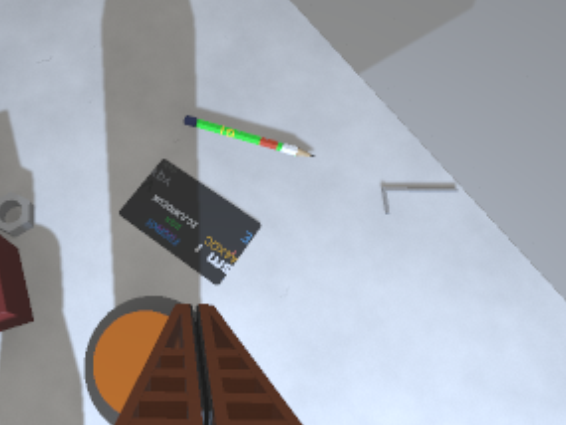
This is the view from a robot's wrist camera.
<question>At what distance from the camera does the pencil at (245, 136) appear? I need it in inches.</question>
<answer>The camera is 12.9 in from the pencil at (245, 136).</answer>
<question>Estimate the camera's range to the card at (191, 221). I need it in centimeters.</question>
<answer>30.4 cm from the camera.</answer>
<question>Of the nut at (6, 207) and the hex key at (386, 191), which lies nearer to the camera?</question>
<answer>The nut is the nearer one.</answer>
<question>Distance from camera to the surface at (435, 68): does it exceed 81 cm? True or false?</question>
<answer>true</answer>
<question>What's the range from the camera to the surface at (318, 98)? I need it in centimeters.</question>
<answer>Maybe 36.1 cm.</answer>
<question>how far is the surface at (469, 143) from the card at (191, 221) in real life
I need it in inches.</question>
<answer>The distance is about 49.2 in.</answer>
